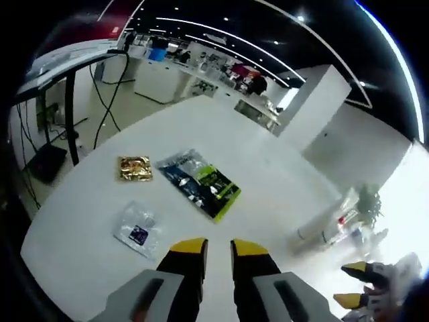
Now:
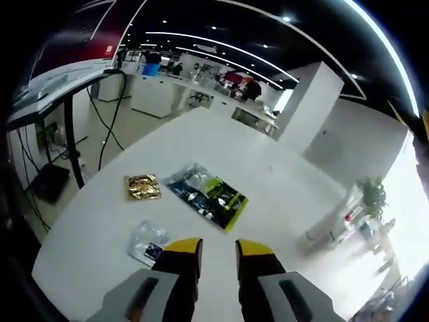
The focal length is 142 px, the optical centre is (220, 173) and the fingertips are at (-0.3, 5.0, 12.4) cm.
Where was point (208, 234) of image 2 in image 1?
[198, 223]
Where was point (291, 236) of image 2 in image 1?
[282, 232]
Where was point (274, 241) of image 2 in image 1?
[264, 235]
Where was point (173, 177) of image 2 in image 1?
[166, 161]
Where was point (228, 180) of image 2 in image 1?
[222, 169]
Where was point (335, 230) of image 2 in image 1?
[327, 232]
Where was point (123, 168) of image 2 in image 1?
[118, 148]
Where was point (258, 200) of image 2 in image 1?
[251, 192]
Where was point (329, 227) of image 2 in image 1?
[321, 227]
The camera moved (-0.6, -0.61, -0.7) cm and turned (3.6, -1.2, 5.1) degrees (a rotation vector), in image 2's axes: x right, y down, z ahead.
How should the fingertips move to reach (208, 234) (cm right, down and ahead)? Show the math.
In image 1: (198, 223)
Lens distortion: small
With the camera's turn undone = (198, 223) rotated by (-3.6, 1.2, -5.1) degrees = (206, 235)
Parallax in x = 206 - 208 = -2 px, too small to triangulate
Depth: about 21.7 cm
Right of the camera: about -1.9 cm
Down from the camera: about 10.0 cm
Offset = (right, down, depth) - fingertips = (-1.9, 10.0, 21.7) - (-0.3, 5.0, 12.4) = (-1.6, 5.0, 9.3) cm
Between the fingers? no
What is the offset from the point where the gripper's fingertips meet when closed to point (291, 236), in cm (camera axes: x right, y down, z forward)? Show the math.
In image 1: (282, 232)
Lens distortion: too large to triangulate
Depth: about 28.3 cm
Right of the camera: about 16.9 cm
Down from the camera: about 14.9 cm
Offset = (right, down, depth) - fingertips = (16.9, 14.9, 28.3) - (-0.3, 5.0, 12.4) = (17.2, 9.9, 15.9) cm
Between the fingers? no
